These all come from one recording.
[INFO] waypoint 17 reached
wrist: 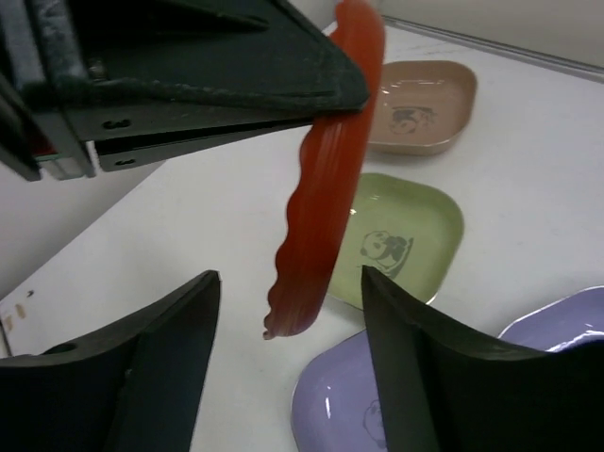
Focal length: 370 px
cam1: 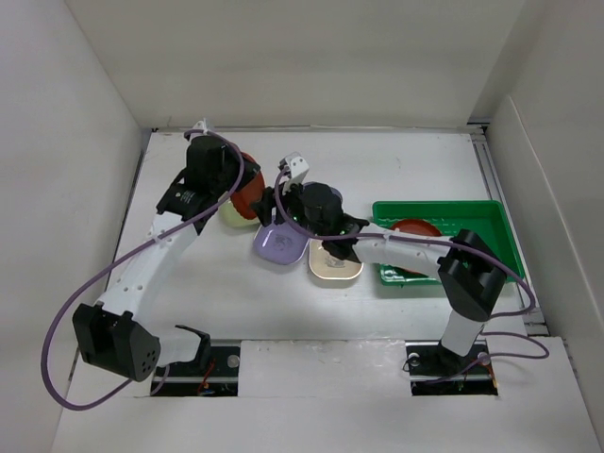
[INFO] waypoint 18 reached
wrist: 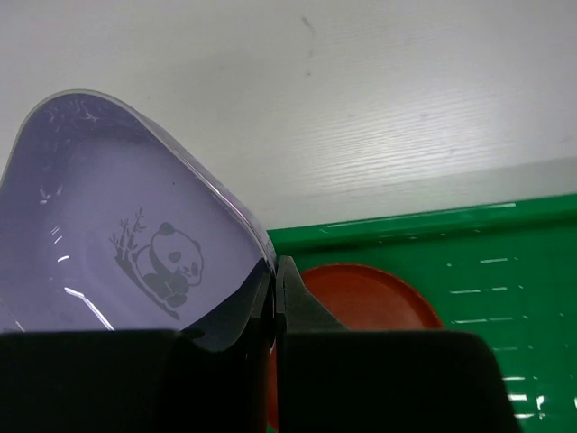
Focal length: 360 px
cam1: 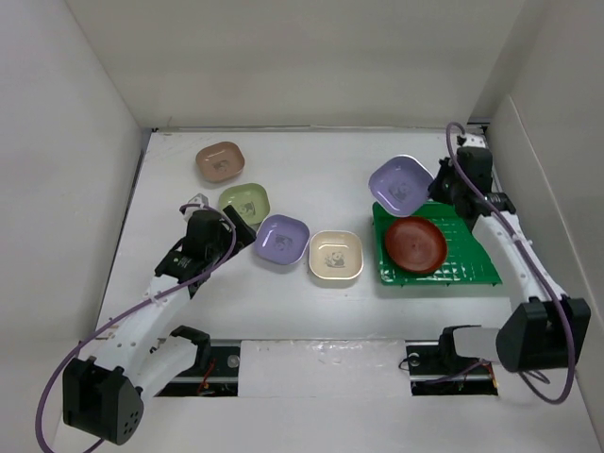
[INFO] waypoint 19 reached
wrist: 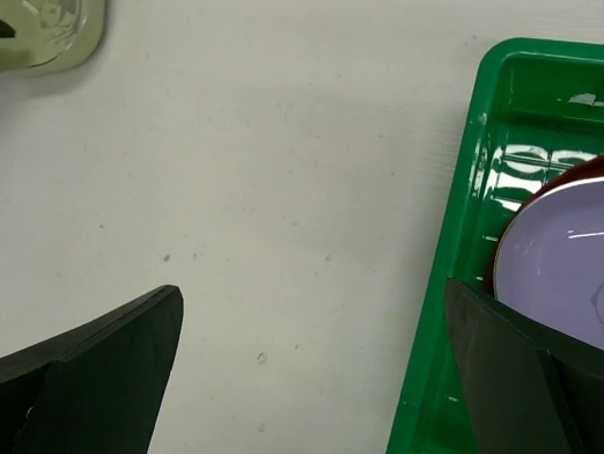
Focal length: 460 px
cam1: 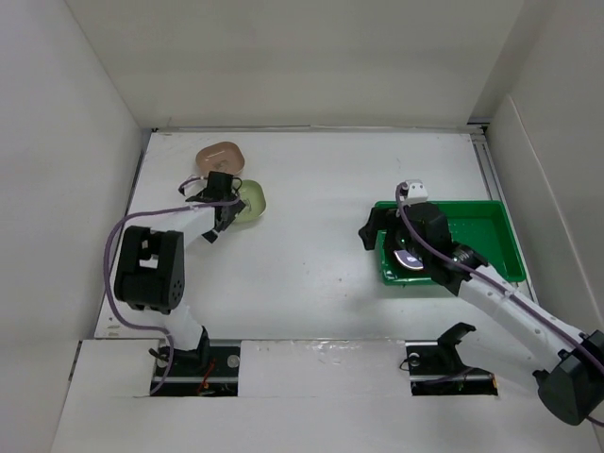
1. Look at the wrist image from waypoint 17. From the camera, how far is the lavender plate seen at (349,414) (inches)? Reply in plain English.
12.1 inches.
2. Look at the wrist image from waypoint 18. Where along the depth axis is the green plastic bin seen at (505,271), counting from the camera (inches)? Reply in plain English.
11.9 inches.
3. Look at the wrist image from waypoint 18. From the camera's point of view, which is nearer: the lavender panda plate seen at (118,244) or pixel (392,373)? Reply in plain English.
Should be pixel (392,373).
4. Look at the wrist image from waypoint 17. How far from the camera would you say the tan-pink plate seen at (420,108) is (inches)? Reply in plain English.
18.4 inches, roughly.
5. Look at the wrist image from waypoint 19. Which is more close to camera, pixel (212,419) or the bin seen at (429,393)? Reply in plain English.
That's the bin seen at (429,393).
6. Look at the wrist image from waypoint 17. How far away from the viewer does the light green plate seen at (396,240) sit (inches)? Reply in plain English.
15.0 inches from the camera.
